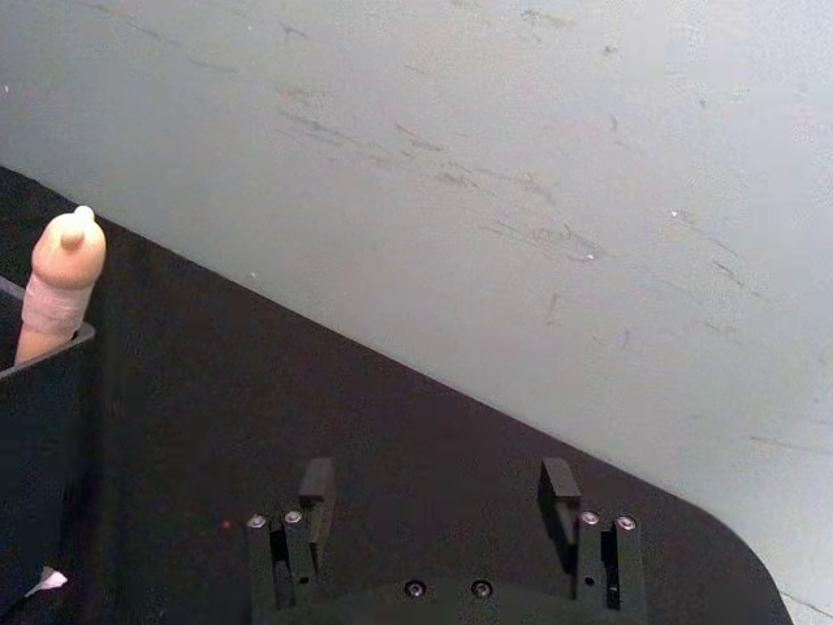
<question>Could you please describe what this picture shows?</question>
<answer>A black two-fingered gripper is held open over a dark surface beside a scuffed grey panel, with a peach-coloured, rounded object wrapped in a pale band sticking out of a dark container at the left.</answer>
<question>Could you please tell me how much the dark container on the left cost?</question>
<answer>Sorry, the photo can't tell me that.</answer>
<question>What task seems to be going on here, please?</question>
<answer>The gripper is open and empty, perhaps about to reach for something, but the exact task isn't clear.</answer>
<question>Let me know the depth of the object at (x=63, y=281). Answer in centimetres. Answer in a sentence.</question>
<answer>By my estimate, the object at (x=63, y=281) is 14.3 cm from the camera.</answer>
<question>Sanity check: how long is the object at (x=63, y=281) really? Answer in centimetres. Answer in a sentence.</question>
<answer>At full length, the object at (x=63, y=281) measures close to 4.5 cm.</answer>
